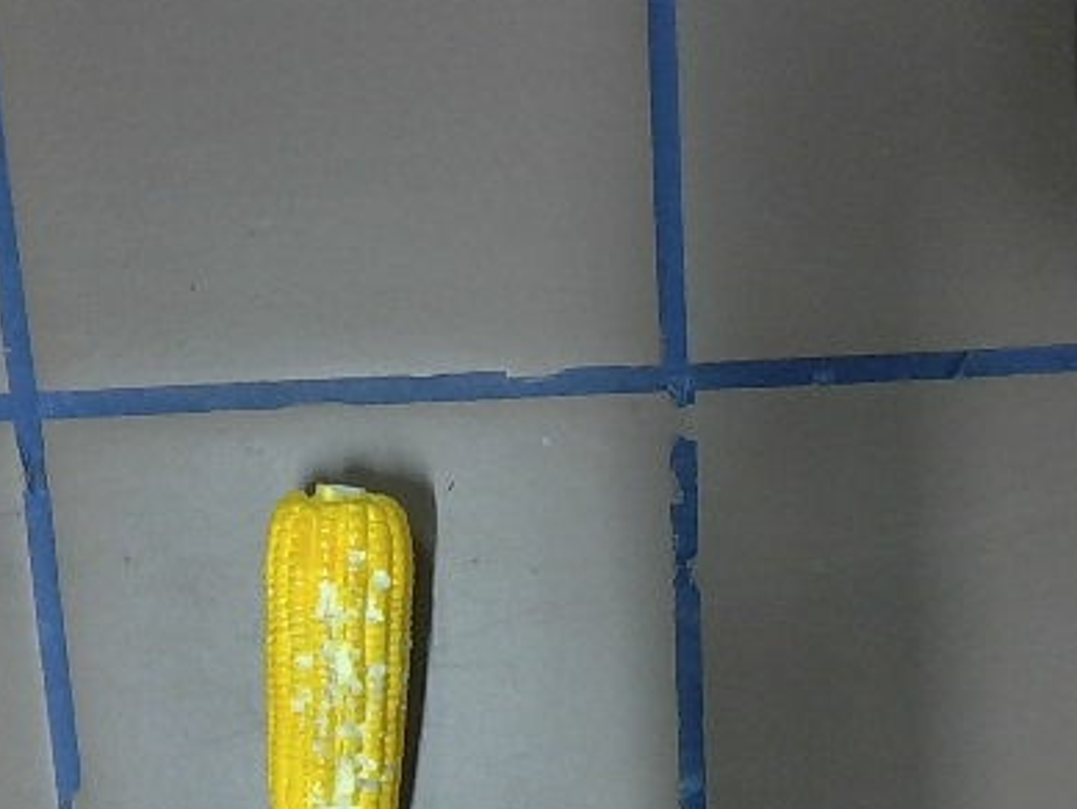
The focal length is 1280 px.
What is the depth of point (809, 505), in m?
0.48
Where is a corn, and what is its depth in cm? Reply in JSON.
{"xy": [339, 541], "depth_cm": 43.7}
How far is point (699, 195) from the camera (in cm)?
45.9
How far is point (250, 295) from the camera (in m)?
0.47
